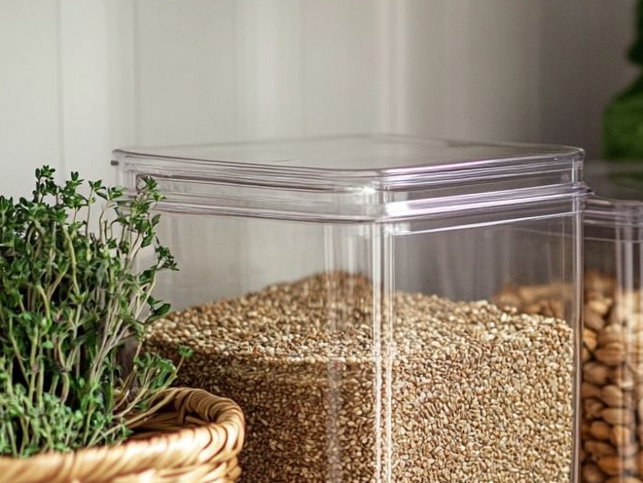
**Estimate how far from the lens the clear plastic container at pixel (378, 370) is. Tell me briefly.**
Close to 92.6 cm.

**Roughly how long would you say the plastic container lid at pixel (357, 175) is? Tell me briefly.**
18.8 cm.

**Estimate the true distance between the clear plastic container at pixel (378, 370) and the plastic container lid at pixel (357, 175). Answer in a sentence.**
It's about 7.9 cm.

